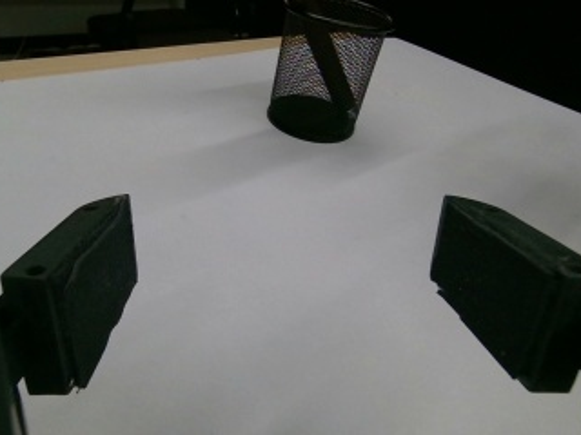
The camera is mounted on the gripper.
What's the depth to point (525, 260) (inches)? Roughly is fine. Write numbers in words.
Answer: three inches
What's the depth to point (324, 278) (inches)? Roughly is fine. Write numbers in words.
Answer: nine inches
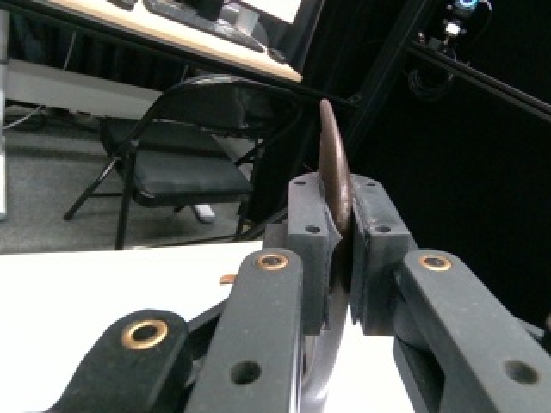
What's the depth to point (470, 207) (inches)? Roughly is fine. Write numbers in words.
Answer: forty-five inches
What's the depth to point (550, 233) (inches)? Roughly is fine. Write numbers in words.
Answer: thirty-eight inches
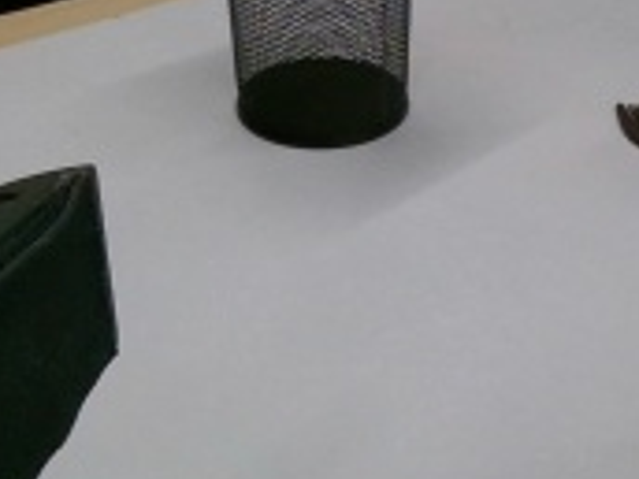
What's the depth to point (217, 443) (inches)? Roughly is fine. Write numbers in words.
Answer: nine inches
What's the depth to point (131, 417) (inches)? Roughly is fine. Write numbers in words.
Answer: ten inches
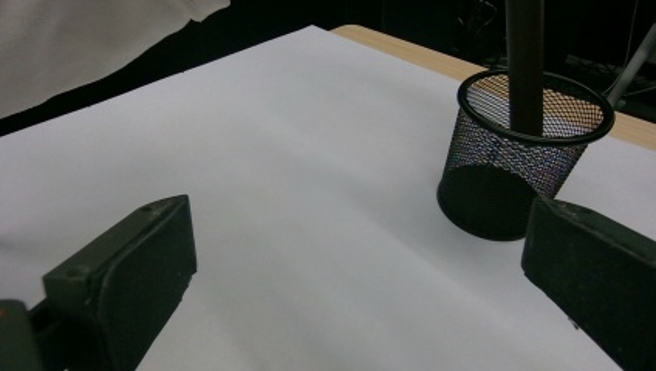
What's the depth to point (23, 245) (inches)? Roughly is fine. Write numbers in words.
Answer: eleven inches
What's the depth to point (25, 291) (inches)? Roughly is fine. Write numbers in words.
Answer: nine inches
